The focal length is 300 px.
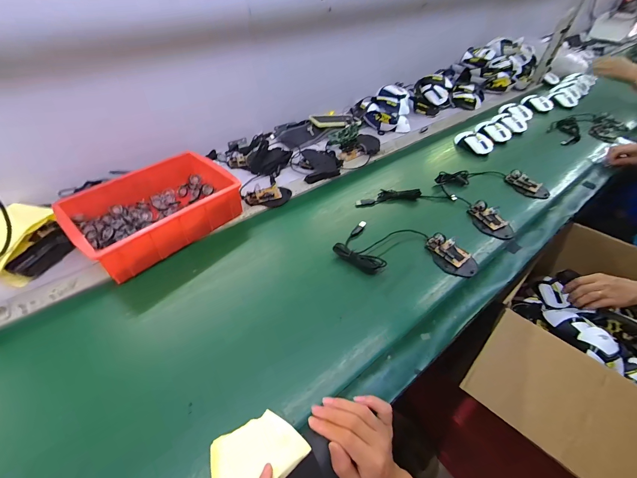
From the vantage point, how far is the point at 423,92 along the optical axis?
1135 millimetres

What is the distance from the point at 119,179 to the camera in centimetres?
63.7

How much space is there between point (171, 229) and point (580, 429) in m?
0.762

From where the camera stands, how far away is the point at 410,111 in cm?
105.5

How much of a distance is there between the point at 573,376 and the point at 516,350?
8.6 cm

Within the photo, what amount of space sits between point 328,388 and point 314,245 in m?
0.268

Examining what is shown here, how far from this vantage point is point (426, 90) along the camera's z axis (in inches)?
44.63

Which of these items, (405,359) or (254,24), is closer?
(405,359)

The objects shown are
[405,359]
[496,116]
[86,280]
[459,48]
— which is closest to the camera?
[405,359]

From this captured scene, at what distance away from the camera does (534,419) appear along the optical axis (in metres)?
0.497

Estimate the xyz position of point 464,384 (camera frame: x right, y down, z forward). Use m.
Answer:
(0.268, 0.266, 0.544)

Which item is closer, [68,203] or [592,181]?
[68,203]

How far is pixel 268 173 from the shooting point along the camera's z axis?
0.779 metres

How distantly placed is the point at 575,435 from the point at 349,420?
394mm

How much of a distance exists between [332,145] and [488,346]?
2.136 feet

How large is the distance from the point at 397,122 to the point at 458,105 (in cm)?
35.2

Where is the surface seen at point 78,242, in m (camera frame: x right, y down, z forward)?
(-0.391, 0.006, 0.486)

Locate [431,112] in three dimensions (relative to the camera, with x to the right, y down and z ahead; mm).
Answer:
(397, -442, 1040)

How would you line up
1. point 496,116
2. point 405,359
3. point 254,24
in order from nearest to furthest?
point 405,359 → point 254,24 → point 496,116

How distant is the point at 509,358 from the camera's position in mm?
536

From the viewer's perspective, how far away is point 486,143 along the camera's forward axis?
0.880 m

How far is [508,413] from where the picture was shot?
50.9 centimetres
